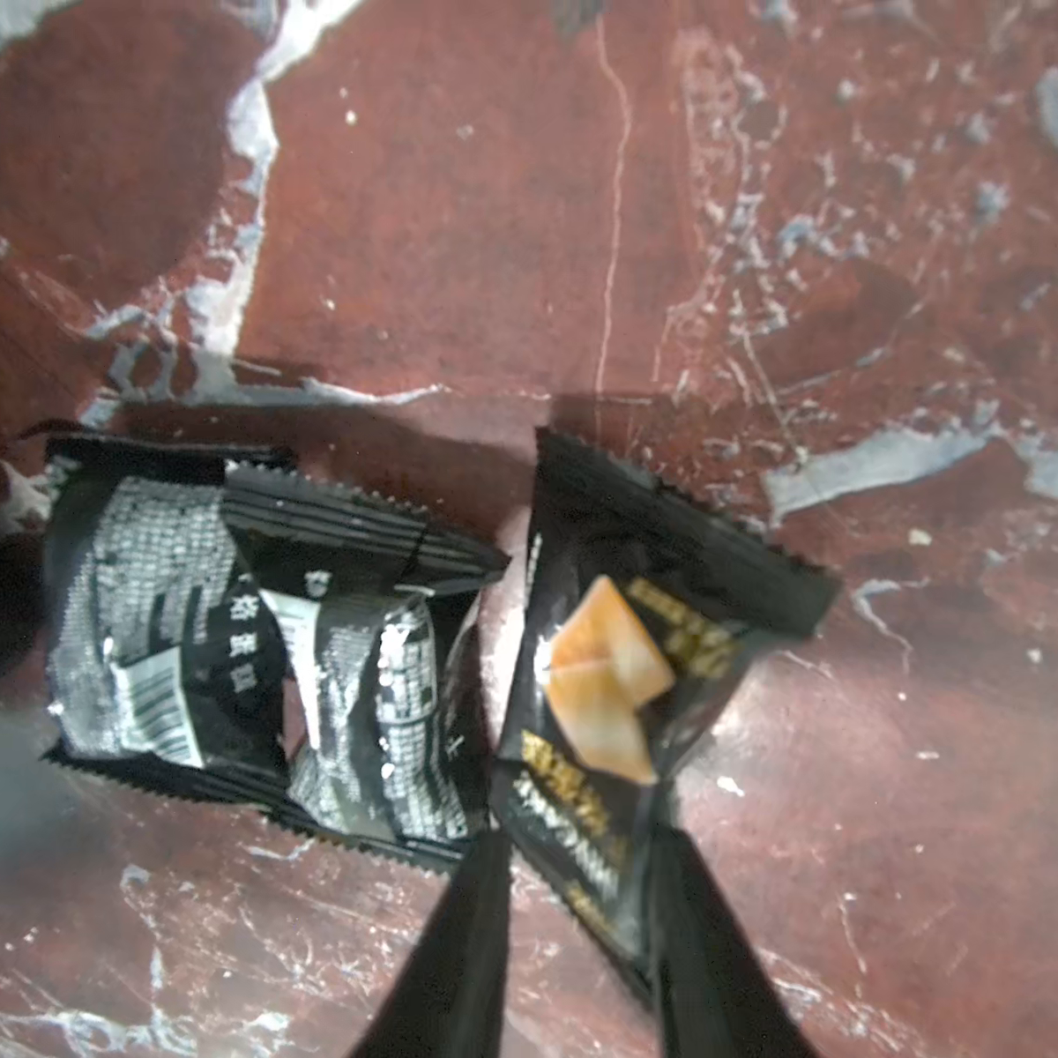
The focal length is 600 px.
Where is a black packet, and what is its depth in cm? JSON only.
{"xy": [371, 582], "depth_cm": 10.2}
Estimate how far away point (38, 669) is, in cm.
16.7
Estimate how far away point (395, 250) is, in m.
0.106
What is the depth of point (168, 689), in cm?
11.7
